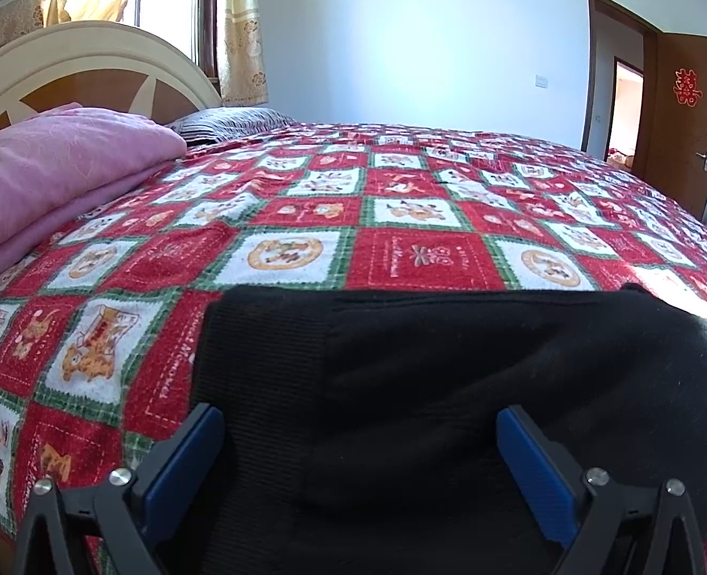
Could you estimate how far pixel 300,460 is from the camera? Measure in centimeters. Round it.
Roughly 9 centimeters.
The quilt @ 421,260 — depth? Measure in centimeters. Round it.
Roughly 21 centimeters.
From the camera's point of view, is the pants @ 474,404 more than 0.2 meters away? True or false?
False.
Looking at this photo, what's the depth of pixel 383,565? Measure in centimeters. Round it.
Roughly 7 centimeters.
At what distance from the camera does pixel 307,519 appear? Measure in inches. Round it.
Roughly 3 inches.
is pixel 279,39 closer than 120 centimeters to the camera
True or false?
False.
